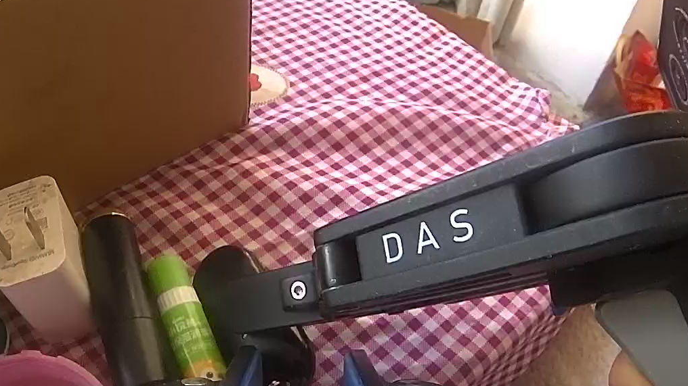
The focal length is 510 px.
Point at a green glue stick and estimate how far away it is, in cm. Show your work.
Location: (183, 316)
Edge pixels: (165, 327), (204, 312)
Apparent size = √((204 − 165)² + (327 − 312)²) = 42 px
Actual size ≈ 1.4 cm
Distance from the camera = focal length × actual size / apparent size = 510 × 1.4 / 42 = 17.0 cm
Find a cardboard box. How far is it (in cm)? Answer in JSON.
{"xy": [55, 19], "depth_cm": 13.3}
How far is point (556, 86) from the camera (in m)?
1.008
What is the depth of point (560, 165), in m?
0.073
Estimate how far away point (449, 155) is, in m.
0.238
